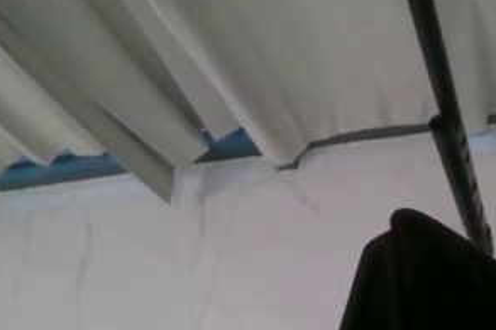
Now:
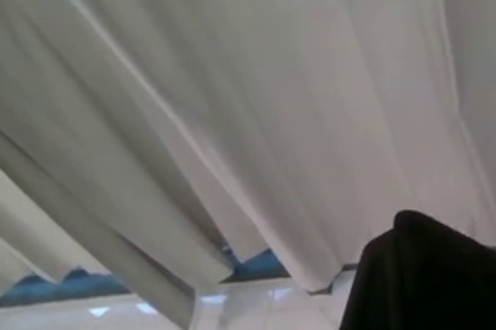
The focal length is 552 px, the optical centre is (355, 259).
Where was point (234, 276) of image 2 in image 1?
[210, 154]
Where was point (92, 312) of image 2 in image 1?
[81, 193]
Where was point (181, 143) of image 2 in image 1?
[152, 16]
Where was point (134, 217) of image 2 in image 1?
[113, 93]
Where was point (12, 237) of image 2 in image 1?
[2, 119]
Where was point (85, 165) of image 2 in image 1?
[64, 39]
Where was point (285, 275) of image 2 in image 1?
[256, 152]
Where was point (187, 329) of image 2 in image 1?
[167, 203]
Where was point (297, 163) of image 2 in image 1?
[260, 39]
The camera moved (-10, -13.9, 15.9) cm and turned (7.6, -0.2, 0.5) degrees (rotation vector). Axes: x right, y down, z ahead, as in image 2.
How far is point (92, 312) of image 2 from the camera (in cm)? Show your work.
In image 1: (81, 193)
Lens distortion: small
Without the rotation = (81, 193) rotated by (-7.6, 0.2, -0.5) degrees = (85, 269)
Shift in y = 269 − 312 = -43 px
Pixels from centre = 269 − 259 = 10 px
Depth = (focal length × move down − pixels from centre × move ahead) ÷ shift = (552 × (-13.9) − 10 × 15.9) ÷ (-43) = (-7672.8 − 159) ÷ (-43) = -7831.8 ÷ (-43) = 182.1 cm
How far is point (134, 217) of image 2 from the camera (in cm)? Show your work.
In image 1: (113, 93)
Lens distortion: small
Without the rotation = (113, 93) rotated by (-7.6, 0.2, -0.5) degrees = (121, 172)
Shift in y = 172 − 217 = -45 px
Pixels from centre = 172 − 259 = -87 px
Depth = (focal length × move down − pixels from centre × move ahead) ÷ shift = (552 × (-13.9) − (-87) × 15.9) ÷ (-45) = (-7672.8 − (-1383.3)) ÷ (-45) = -6289.5 ÷ (-45) = 139.8 cm
